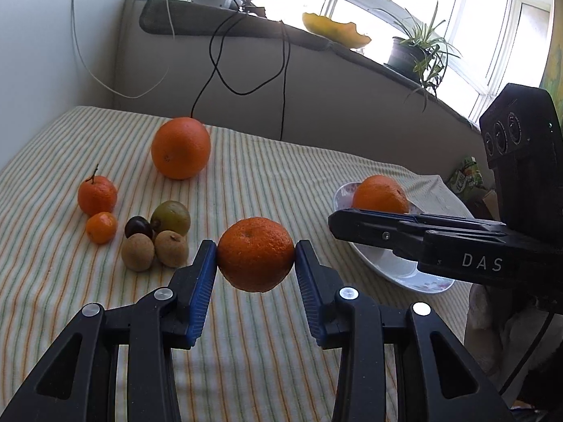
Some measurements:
Operator: Starting a slow upward pan at the bottom of the picture, which would a viewer see before the other: the dark plum at [138, 226] or the potted plant at [418, 50]? Format: JSON
Robot: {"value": "the dark plum"}
Operator: For an observer way out past the green fruit at [171, 217] and the potted plant at [418, 50], facing the camera, which would be the background object, the potted plant at [418, 50] or the green fruit at [171, 217]? Format: JSON
Robot: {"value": "the green fruit"}
Operator: Suppose an object were set at the exact midpoint of the potted plant at [418, 50] and the tangerine at [255, 254]. Would it show up left of the potted plant at [418, 50] in the image? Format: JSON
Robot: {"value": "yes"}
Operator: In a swap of the potted plant at [418, 50] and the tangerine at [255, 254], is the tangerine at [255, 254]'s trip across the image toward the left or right? Format: JSON
Robot: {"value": "right"}
Operator: Would an on-camera flash light the green fruit at [171, 217] more strongly than the potted plant at [418, 50]? Format: JSON
Robot: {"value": "yes"}
